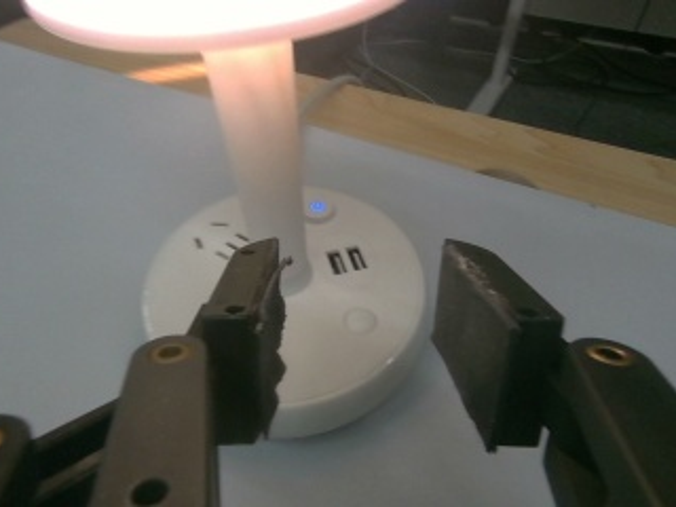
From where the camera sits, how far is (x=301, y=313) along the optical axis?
0.176 metres

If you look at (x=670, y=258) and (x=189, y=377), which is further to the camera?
(x=670, y=258)

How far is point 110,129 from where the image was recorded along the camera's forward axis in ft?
1.025

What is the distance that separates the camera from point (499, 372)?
74 millimetres

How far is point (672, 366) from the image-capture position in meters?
0.197

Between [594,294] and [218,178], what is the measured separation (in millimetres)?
212

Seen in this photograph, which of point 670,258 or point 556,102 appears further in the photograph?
point 556,102

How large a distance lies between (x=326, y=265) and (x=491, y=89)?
1702mm

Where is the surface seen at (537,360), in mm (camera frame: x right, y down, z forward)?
(30, 16, 72)

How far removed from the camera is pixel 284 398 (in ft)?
0.509

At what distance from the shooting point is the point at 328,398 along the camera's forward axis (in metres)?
0.156

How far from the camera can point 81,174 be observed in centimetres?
28.0

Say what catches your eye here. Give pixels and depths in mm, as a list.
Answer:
- small blue light [317, 208]: 213 mm
- lamp stem [252, 127]: 126 mm

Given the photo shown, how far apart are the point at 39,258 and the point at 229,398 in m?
0.209

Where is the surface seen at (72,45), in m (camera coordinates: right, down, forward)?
(-0.273, -0.214, 0.455)

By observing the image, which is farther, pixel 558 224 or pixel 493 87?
pixel 493 87

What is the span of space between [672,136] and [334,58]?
1.202 metres

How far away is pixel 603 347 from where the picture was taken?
0.070 m
